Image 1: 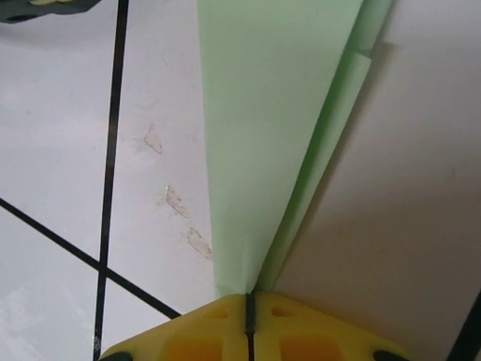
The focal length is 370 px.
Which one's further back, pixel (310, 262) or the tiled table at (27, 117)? tiled table at (27, 117)
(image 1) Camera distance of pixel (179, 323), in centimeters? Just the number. 7.4
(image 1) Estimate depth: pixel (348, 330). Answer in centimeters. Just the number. 6.9
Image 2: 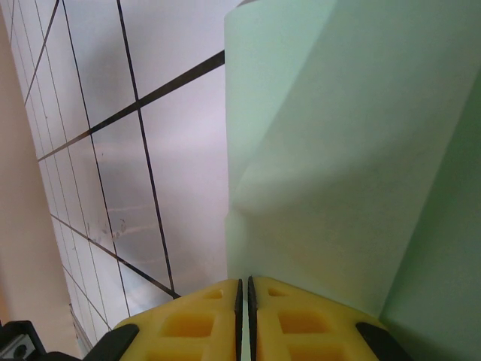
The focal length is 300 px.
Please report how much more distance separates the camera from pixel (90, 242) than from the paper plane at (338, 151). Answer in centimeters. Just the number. 24.6
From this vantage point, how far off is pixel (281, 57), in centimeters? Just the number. 7.2
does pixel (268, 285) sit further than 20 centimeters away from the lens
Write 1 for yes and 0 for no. 0
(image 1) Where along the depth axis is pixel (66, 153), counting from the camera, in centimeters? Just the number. 12.2
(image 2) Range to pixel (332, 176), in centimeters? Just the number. 6.7
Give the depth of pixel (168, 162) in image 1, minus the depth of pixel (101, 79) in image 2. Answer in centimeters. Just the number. -8.1
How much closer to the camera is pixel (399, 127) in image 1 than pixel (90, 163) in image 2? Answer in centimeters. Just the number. 17.5
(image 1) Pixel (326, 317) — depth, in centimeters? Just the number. 7.5
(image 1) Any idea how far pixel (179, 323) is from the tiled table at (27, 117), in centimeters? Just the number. 9.8
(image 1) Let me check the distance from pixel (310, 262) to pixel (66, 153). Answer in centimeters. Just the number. 8.7
